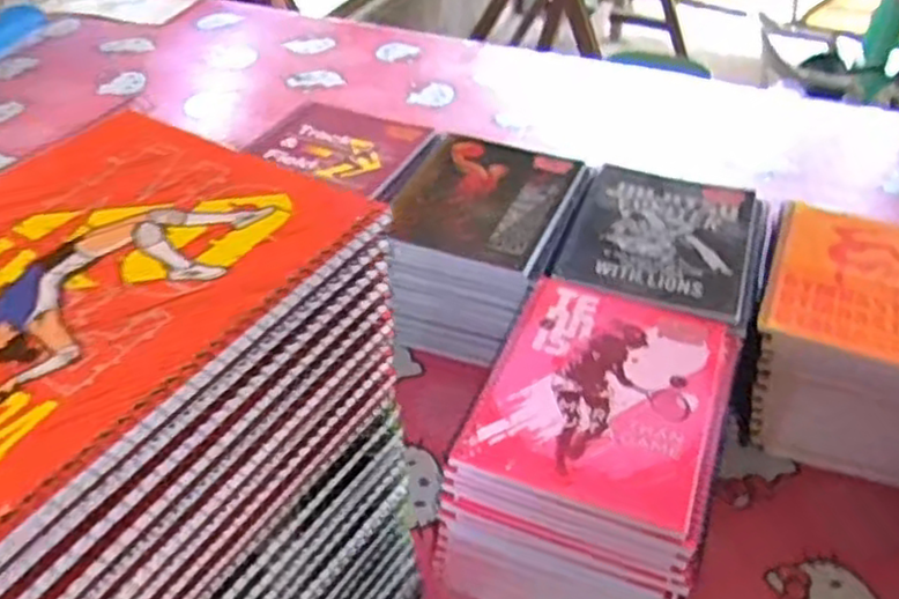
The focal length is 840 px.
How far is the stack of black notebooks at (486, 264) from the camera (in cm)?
79.3
